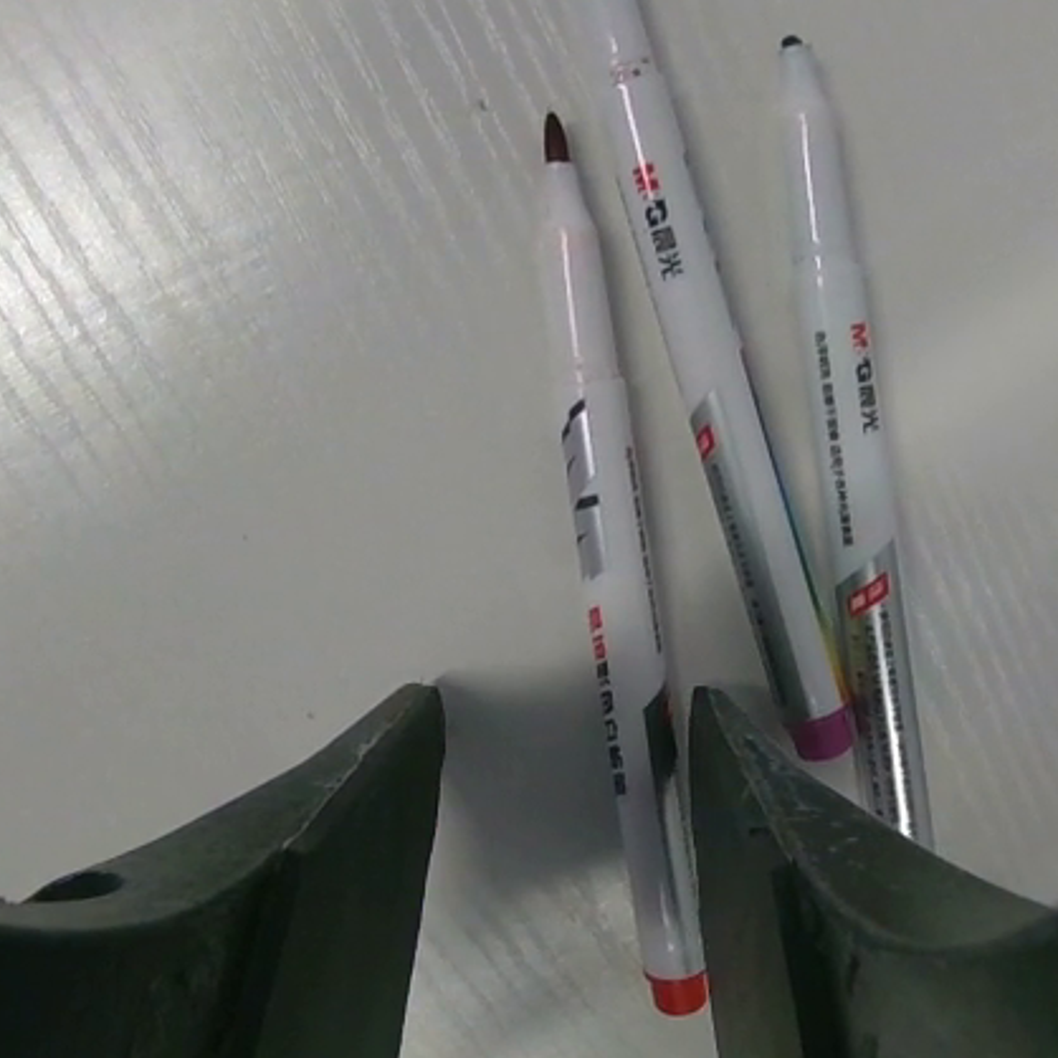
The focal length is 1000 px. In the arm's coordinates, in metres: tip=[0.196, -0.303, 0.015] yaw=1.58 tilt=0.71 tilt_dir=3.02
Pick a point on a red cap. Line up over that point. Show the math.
Red cap: at (677, 995)
Spot straight below the gripper: (611, 712)
Offset right in the image ~ 0.011 m
Offset up in the image ~ -0.048 m
Image right, in the arm's axes = (cos(yaw), sin(yaw)) = (cos(1.58), sin(1.58)) = (-0.009, 1.000)
Image up, in the arm's axes = (-sin(yaw), cos(yaw)) = (-1.000, -0.009)
Move = offset right * image right + offset up * image up = 0.011 * (-0.009, 1.000) + (-0.048) * (-1.000, -0.009) = (0.048, 0.011) m
Goal = tip + move = (0.196, -0.303) + (0.048, 0.011) = (0.244, -0.292) m
Length of the move = sqrt(0.048**2 + 0.011**2) = 0.049 m
Lined up before the move (within 0.02 m)? 0.049 >= 0.02, so no
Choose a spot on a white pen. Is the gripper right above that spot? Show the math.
White pen: at (836, 312)
Spot straight below the gripper: (611, 712)
Offset right in the image ~ 0.032 m
Offset up in the image ~ 0.059 m
Image right, in the arm's axes = (cos(yaw), sin(yaw)) = (cos(1.58), sin(1.58)) = (-0.009, 1.000)
Image up, in the arm's axes = (-sin(yaw), cos(yaw)) = (-1.000, -0.009)
Move = offset right * image right + offset up * image up = 0.032 * (-0.009, 1.000) + 0.059 * (-1.000, -0.009) = (-0.059, 0.031) m
Goal = tip + move = (0.196, -0.303) + (-0.059, 0.031) = (0.137, -0.272) m
Length of the move = sqrt((-0.059)**2 + 0.031**2) = 0.067 m
Lined up (within 0.02 m)? 0.067 >= 0.02, so no
